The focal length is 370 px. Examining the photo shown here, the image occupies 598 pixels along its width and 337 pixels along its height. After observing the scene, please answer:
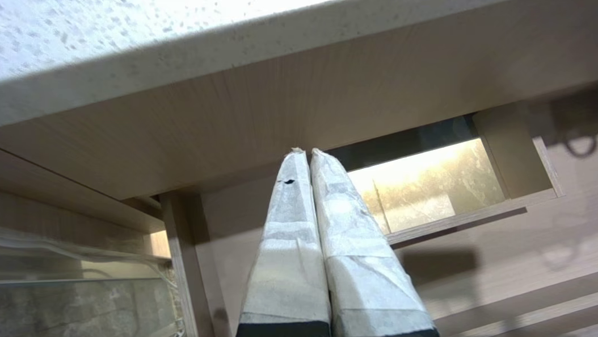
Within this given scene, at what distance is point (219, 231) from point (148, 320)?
1.083 ft

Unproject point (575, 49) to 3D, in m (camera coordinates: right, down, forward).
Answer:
(0.308, -0.133, 0.439)

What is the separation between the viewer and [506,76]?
1.535 ft

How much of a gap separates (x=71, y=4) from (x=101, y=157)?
182mm

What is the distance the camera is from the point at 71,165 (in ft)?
1.150

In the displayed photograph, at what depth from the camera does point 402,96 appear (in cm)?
43.8

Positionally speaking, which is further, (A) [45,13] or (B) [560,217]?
(B) [560,217]

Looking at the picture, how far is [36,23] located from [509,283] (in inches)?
33.24

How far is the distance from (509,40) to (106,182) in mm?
450

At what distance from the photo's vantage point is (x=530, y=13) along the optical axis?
318mm

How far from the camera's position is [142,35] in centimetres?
20.0

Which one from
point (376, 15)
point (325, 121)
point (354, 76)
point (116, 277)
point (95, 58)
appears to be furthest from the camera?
point (116, 277)

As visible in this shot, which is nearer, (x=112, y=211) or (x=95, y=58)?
(x=95, y=58)

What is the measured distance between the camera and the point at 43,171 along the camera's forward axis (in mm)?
344

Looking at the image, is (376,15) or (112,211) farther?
(112,211)

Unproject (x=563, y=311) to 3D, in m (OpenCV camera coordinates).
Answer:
(0.436, 0.236, 0.631)

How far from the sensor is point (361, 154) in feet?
2.725

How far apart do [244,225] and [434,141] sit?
0.464 meters

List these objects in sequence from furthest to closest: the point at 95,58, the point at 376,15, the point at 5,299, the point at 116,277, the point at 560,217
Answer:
the point at 5,299 > the point at 560,217 > the point at 116,277 > the point at 376,15 > the point at 95,58

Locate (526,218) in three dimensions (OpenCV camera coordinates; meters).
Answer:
(0.467, 0.104, 0.787)

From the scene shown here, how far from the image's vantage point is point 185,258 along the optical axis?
0.625m

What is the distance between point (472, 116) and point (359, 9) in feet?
2.415

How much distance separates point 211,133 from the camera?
0.378 m
